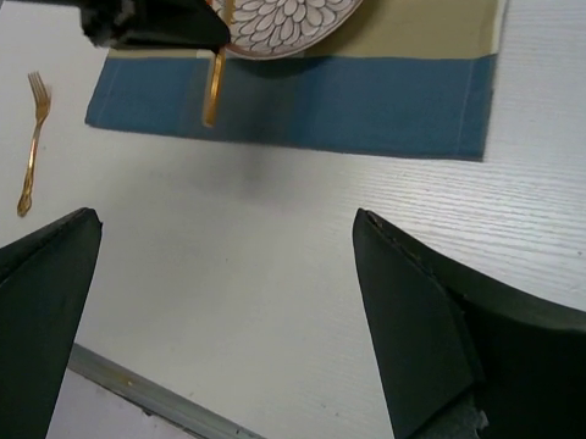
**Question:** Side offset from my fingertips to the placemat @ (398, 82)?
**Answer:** Right by 146 mm.

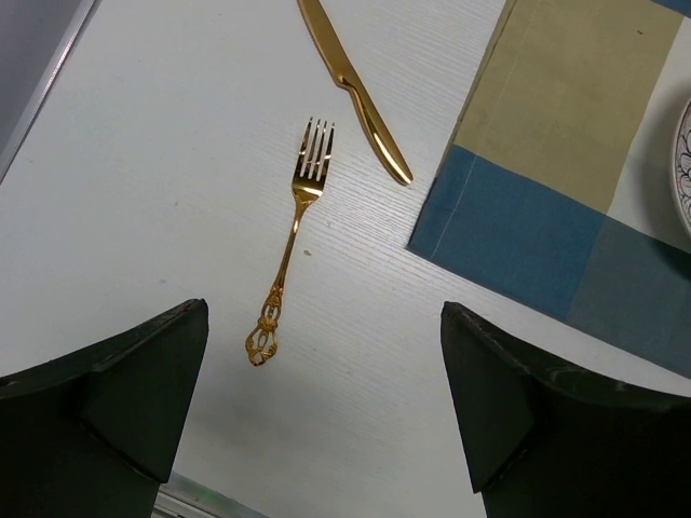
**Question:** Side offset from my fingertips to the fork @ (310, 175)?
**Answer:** Left by 19 mm.

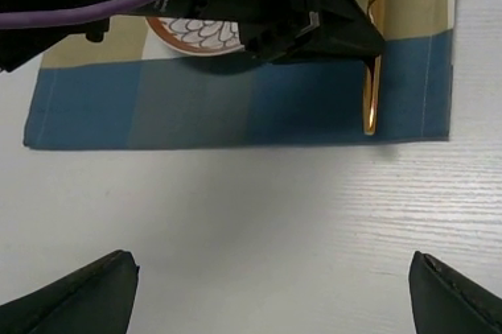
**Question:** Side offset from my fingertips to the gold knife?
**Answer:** Right by 75 mm.

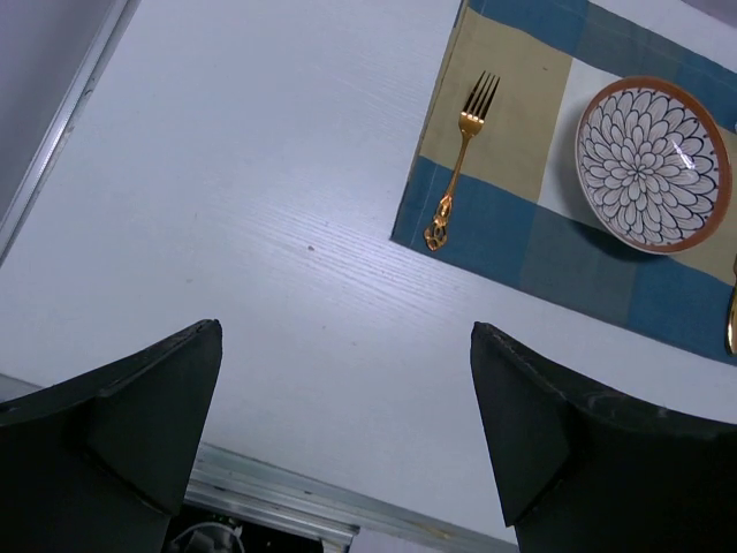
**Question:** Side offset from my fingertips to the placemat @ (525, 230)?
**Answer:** Right by 186 mm.

